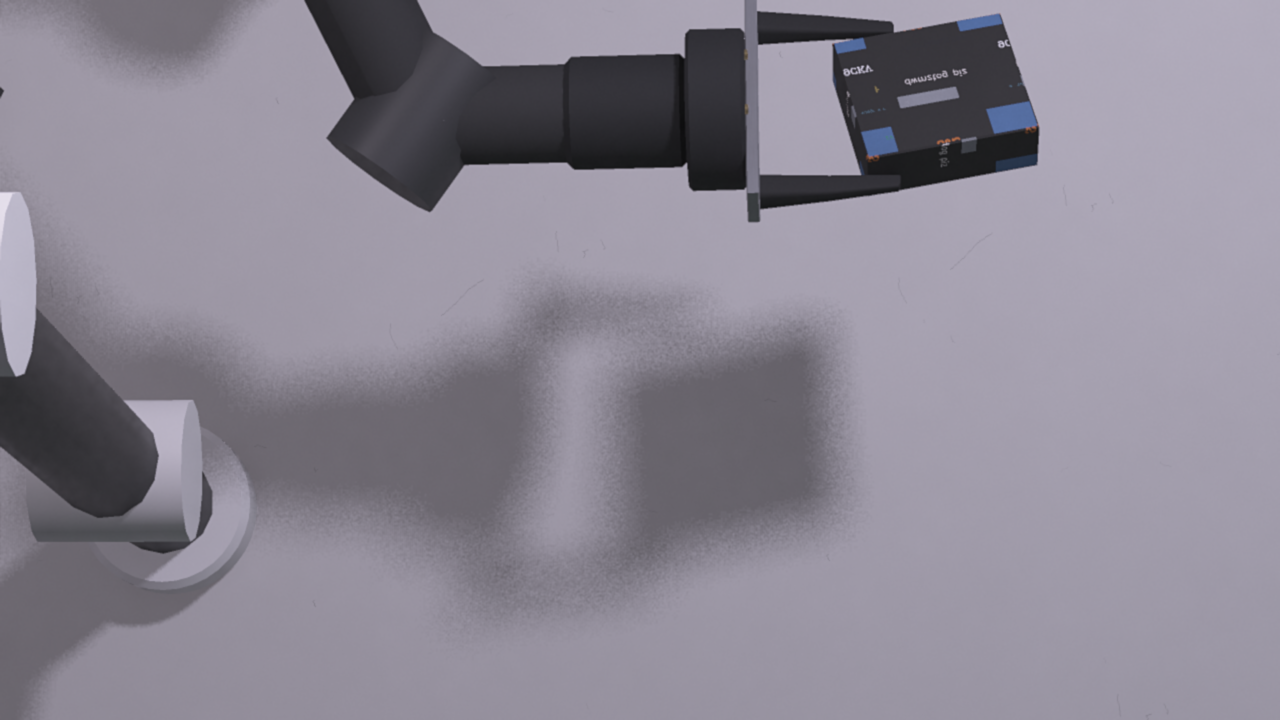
Query: From the camera's point of view, is the box at (936, 102) more than 1 m away?
Result: Yes.
Query: does the point at (294, 83) sit further than 1.4 m away from the lens
Result: Yes.
Query: Depth difference? the point at (1199, 21) vs. the point at (392, 99). Answer in metres. Just the number.
Result: 0.30
Query: How far does the camera sit from the point at (741, 446)? Answer in metres. Just the number.
Result: 1.99
Query: How far away from the viewer does the point at (200, 486) sit? Answer in metres. Just the number.
Result: 1.84
